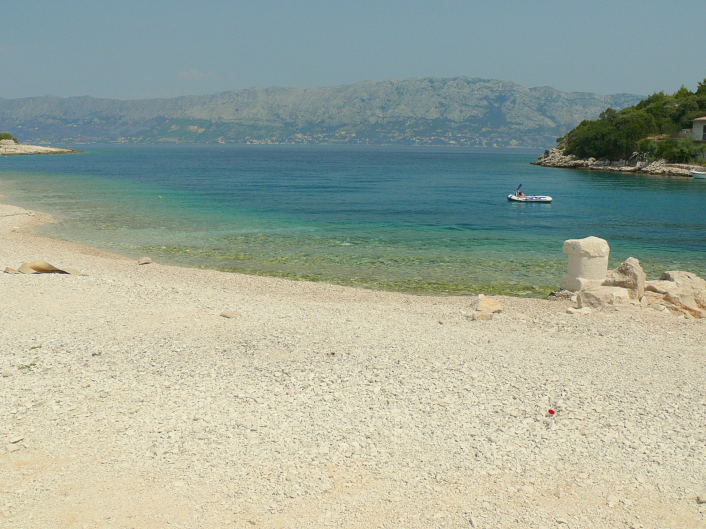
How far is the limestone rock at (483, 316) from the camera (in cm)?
1190.0
